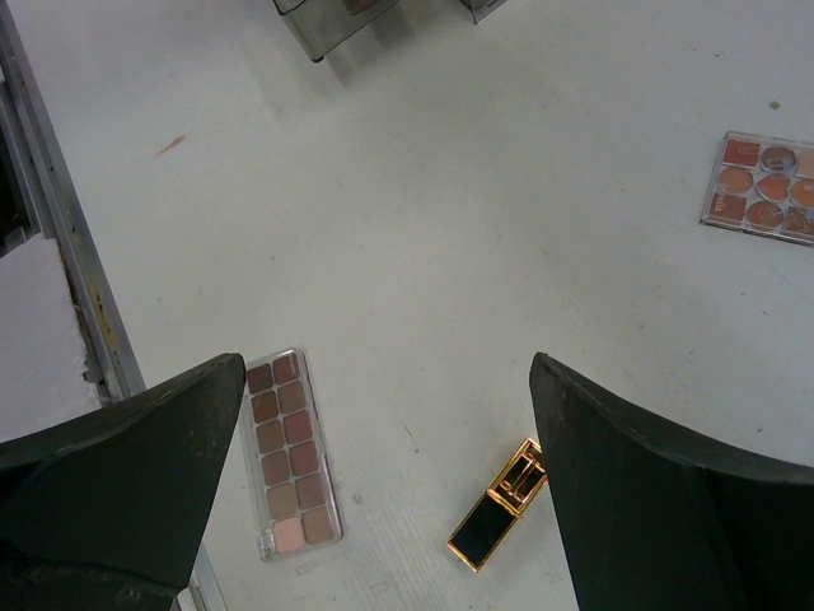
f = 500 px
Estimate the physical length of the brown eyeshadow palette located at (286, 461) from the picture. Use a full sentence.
The physical length of the brown eyeshadow palette located at (286, 461) comes to roughly 13.0 centimeters.
